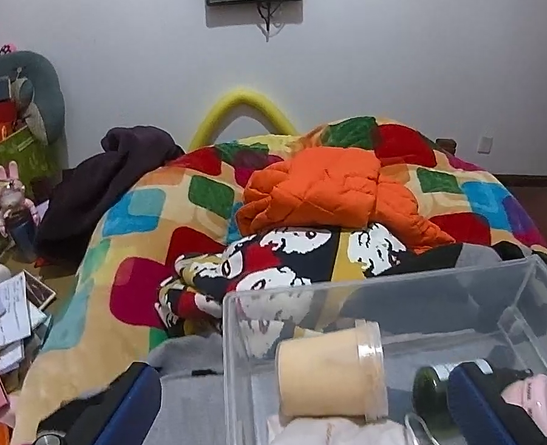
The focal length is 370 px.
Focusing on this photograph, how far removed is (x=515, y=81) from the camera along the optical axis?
1617 millimetres

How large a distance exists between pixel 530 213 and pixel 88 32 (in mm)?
2392

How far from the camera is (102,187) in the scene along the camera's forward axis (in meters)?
0.790

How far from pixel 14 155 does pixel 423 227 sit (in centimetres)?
154.1

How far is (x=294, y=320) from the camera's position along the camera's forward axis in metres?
0.255

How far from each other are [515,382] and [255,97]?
1601mm

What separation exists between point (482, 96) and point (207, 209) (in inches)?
64.94

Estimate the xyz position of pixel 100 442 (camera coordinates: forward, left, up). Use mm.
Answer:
(68, 41, -49)

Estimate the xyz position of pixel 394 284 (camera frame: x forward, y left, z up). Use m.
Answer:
(0.247, -0.084, -0.042)

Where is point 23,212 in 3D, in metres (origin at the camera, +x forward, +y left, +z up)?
(0.880, 0.705, 0.048)

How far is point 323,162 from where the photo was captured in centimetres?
52.8

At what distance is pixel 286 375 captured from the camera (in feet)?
0.692

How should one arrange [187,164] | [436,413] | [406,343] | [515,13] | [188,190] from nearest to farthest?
[436,413] → [406,343] → [188,190] → [187,164] → [515,13]

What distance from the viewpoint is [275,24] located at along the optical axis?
4.836 feet

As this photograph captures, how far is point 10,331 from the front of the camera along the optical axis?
526 millimetres

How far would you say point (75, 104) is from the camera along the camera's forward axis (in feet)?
5.097

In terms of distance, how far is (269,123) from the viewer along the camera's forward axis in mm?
1708

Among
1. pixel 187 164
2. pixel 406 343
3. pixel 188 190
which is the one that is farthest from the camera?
pixel 187 164

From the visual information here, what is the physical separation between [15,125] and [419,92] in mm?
1889

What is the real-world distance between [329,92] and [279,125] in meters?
0.282

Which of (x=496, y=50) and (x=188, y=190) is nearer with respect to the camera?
(x=188, y=190)

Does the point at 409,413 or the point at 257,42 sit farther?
the point at 257,42

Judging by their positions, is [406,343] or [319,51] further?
[319,51]
